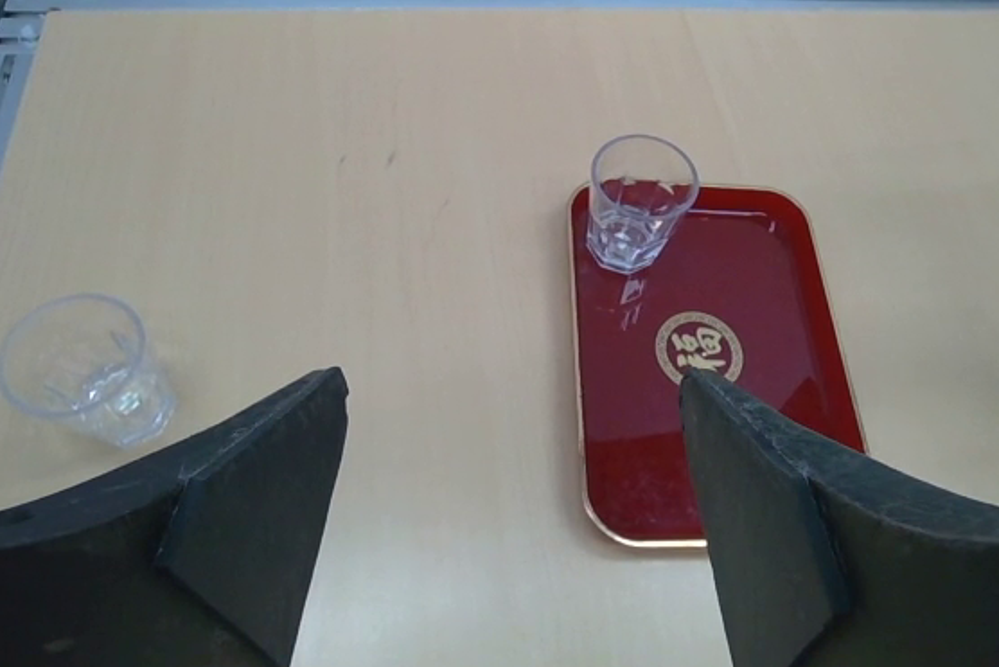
<question>From the camera's perspective, if the gripper moves sideways to knock the gold emblem aside, is the gripper side farthest from the gold emblem its left or right?
1. right 2. left</question>
<answer>2.</answer>
<question>Turned upside down, would this picture show the gold emblem on the gripper's right?
1. yes 2. no</question>
<answer>2.</answer>
<question>If an object sitting exactly at the photo's centre swapped places with the dark red rectangular tray at (733, 295), which way would the dark red rectangular tray at (733, 295) move, right or left?
1. left 2. right</question>
<answer>1.</answer>
